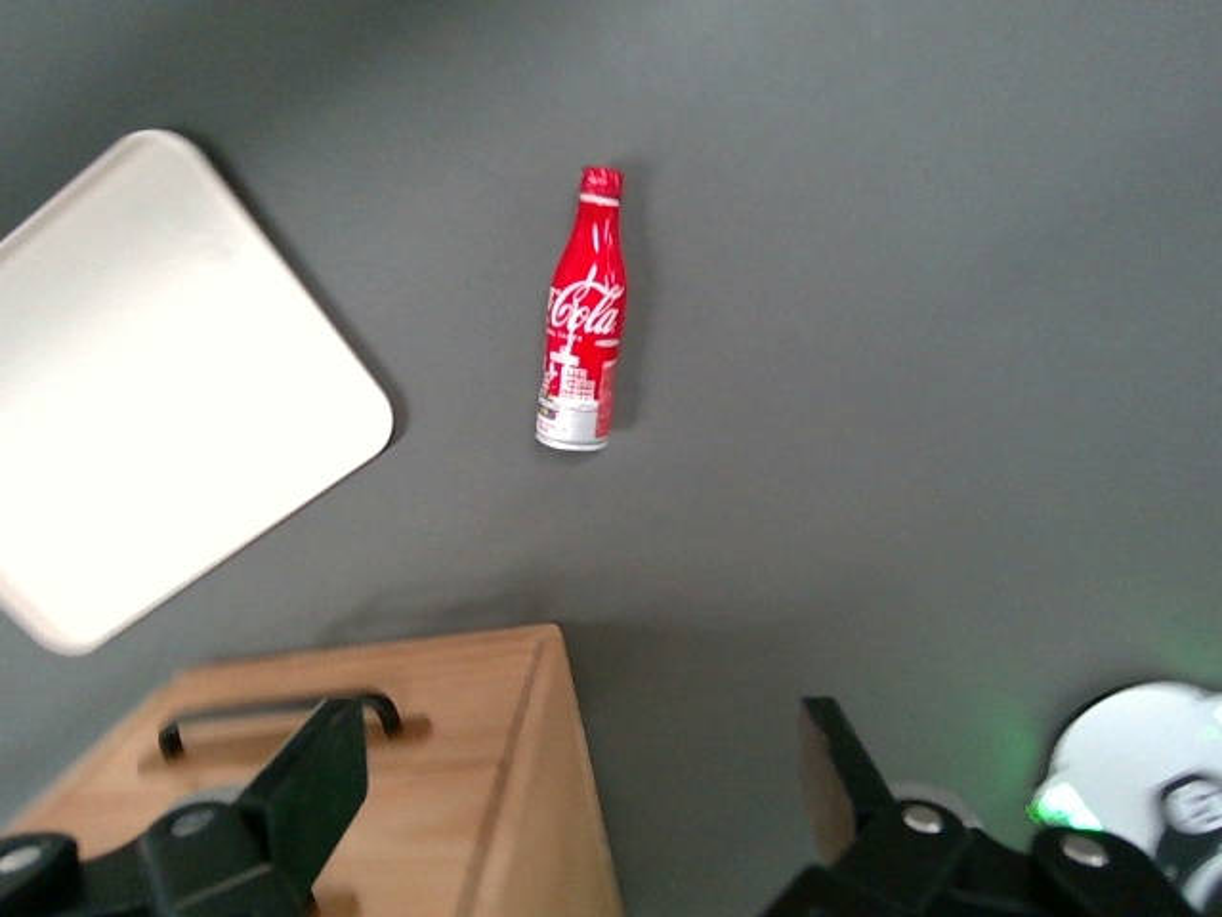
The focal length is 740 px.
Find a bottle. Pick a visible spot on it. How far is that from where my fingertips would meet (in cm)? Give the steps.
Where the fingertips would meet: at (573, 712), depth ≈ 15.5 cm
Bottle: at (587, 297), depth ≈ 46.8 cm
Forward = object depth − fingertip depth = 46.8 − 15.5 = 31.3 cm
Right of the fingertips ≈ -1.1 cm
Down from the fingertips ≈ -15.7 cm
Total distance = √(forward² + right² + down²) = √(31.3² + (-1.1)² + (-15.7)²) = 35.0 cm
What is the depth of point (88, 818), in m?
0.43
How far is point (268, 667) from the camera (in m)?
0.58
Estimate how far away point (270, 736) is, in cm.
47.8
